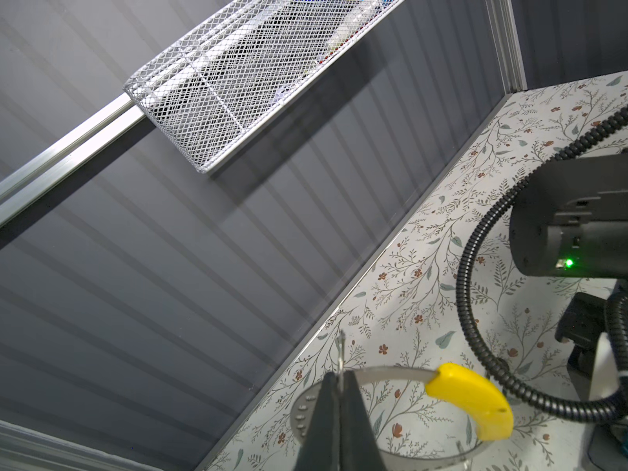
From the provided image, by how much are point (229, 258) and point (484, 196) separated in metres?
0.502

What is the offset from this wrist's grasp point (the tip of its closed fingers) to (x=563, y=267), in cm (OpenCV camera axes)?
(14.7, -3.2, 5.6)

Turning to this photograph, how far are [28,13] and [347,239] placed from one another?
0.532m

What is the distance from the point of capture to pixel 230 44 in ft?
1.097

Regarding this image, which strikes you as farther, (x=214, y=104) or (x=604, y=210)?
(x=214, y=104)

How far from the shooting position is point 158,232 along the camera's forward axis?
0.429 meters

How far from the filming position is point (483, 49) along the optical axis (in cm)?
64.7

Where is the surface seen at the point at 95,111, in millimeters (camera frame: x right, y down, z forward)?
(-282, -150, 371)

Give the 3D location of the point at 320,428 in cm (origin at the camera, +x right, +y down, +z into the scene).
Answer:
(0.2, 4.7, 6.9)

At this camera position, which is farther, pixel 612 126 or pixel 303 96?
pixel 303 96

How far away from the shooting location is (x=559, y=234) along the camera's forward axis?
146 mm

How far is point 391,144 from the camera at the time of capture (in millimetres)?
585

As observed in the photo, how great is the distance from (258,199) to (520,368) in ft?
1.463

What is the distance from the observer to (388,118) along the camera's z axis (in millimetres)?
567

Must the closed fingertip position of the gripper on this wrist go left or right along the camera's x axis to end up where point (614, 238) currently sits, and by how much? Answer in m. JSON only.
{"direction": "right", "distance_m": 0.167}

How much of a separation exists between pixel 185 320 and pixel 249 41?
0.413m

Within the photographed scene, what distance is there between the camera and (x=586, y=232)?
5.58 inches

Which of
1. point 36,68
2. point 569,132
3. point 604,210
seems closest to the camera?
point 604,210

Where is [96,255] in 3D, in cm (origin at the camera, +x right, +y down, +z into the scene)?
(-30.5, 2.6, 40.3)

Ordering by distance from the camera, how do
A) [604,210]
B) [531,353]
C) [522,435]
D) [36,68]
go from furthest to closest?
[36,68] > [531,353] > [522,435] > [604,210]

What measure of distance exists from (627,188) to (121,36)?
1.726 feet

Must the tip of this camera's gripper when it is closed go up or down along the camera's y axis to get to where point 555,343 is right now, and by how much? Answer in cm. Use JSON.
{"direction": "down", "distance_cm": 6.8}

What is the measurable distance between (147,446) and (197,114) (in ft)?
1.746

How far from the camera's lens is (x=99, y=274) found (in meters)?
0.409

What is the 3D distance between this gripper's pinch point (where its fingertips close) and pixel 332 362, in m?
0.410

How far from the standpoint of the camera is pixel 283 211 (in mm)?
509

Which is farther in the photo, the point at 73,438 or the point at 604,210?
the point at 73,438
